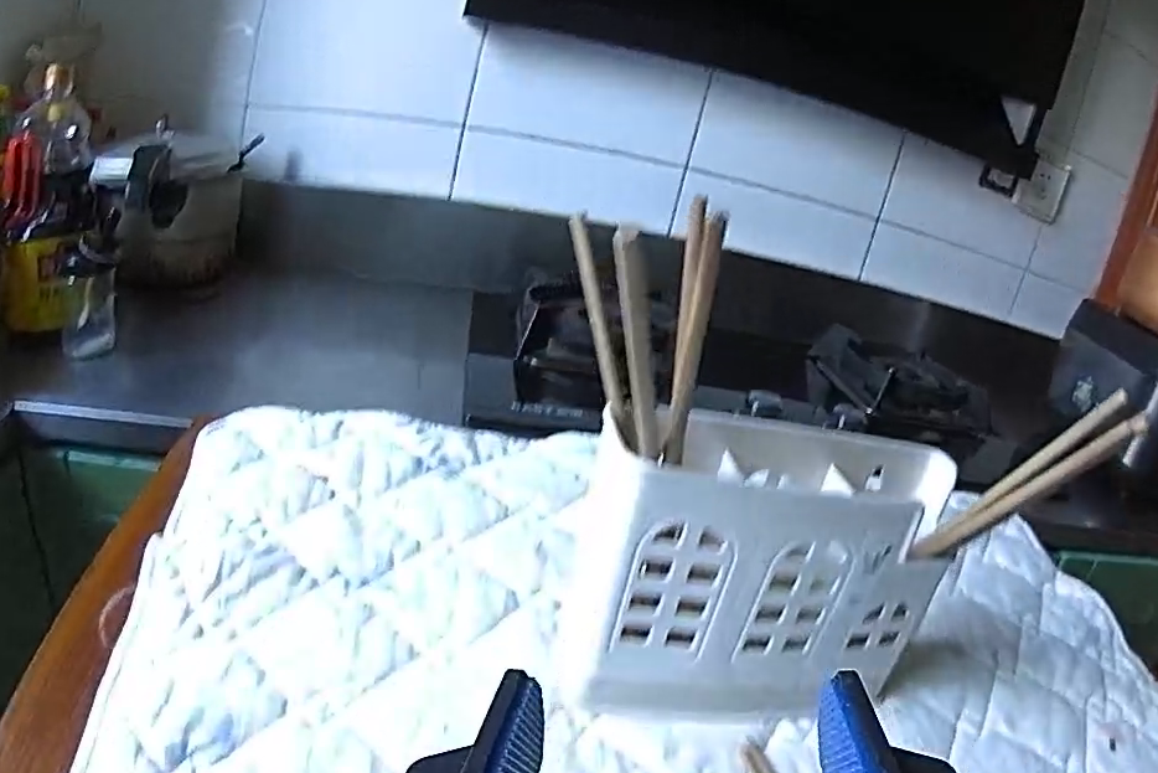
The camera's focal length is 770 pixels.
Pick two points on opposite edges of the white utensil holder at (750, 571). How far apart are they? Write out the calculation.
Physical size ≈ 15.1 cm
Edges: (741, 712), (772, 421)
Size in the image = √((772 − 741)² + (712 − 421)²) = 293 px
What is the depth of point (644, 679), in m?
0.37
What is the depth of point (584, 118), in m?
0.97
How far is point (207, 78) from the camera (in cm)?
79.9
